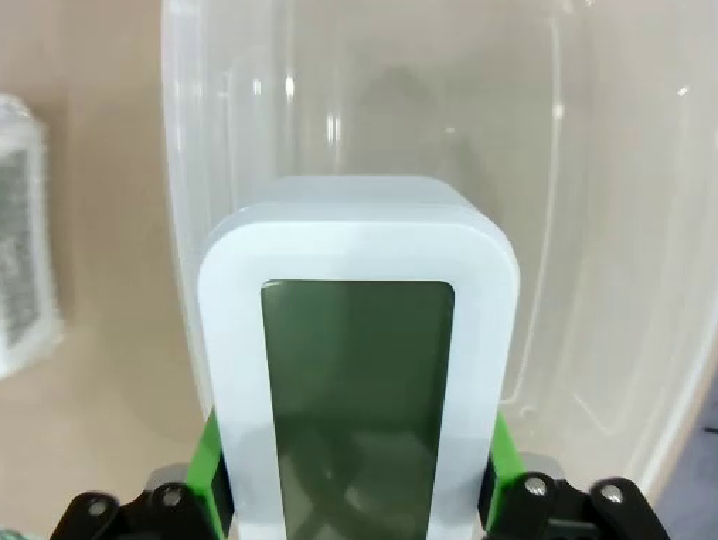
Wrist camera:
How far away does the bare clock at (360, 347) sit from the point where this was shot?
Approximately 10 cm.
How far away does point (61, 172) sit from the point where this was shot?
Approximately 27 cm.
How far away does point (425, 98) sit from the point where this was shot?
Approximately 25 cm.
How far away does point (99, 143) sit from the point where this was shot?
Approximately 26 cm.
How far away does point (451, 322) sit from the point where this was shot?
Approximately 10 cm.
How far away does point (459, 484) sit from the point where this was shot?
Approximately 11 cm.
